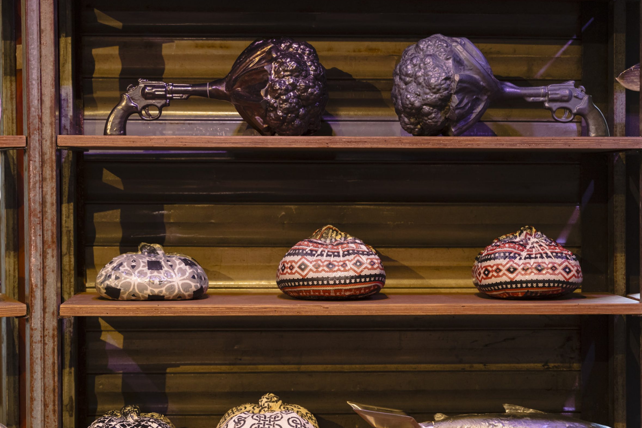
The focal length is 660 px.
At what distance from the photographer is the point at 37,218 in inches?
70.5

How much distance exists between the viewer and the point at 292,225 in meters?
2.18

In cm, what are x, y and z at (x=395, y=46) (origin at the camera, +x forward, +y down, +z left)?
(218, -55, -25)

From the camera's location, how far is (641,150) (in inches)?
73.3

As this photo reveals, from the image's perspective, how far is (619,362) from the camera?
83.2 inches

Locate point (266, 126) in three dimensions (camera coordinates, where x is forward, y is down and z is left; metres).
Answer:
(1.91, -0.25, 0.16)

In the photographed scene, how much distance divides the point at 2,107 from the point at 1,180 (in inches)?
9.6

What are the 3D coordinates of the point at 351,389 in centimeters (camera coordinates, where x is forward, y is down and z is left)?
(217, 58, -10)

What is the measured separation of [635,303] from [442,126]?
0.73m

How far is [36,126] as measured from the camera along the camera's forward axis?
1.79 meters

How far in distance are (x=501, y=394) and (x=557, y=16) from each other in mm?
1271

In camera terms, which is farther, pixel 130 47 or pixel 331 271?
pixel 130 47

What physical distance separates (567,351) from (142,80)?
1620mm

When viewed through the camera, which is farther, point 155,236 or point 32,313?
point 155,236

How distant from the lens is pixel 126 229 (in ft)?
7.14

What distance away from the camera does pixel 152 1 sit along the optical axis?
84.9 inches

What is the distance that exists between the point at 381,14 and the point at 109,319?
1335 millimetres

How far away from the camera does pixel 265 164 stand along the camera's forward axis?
7.15 ft

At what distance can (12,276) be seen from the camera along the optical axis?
215 cm

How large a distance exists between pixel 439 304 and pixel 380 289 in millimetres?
214

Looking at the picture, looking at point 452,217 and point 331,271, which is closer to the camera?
point 331,271
